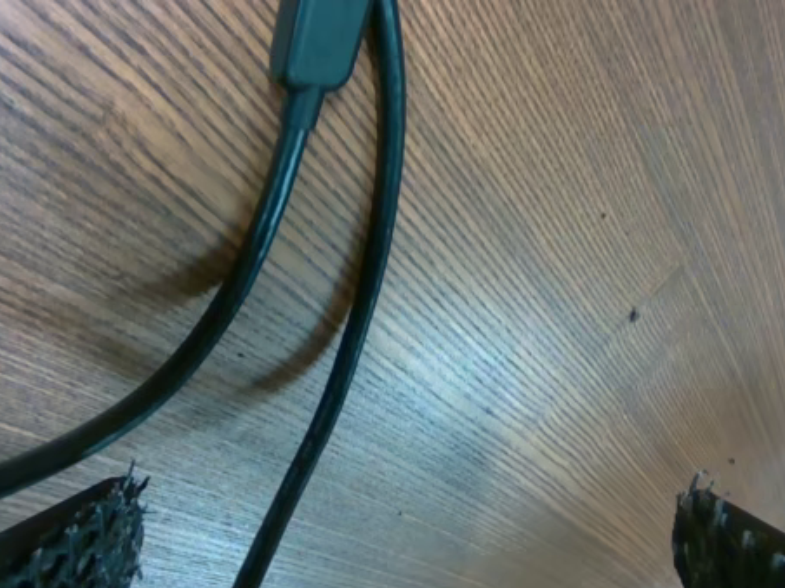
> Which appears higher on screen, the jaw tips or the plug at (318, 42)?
In the image, the plug at (318, 42) appears higher than the jaw tips.
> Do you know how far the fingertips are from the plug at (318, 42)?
Looks like 9 cm.
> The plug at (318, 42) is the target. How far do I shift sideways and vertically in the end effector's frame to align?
Move 2 cm left and 7 cm up.
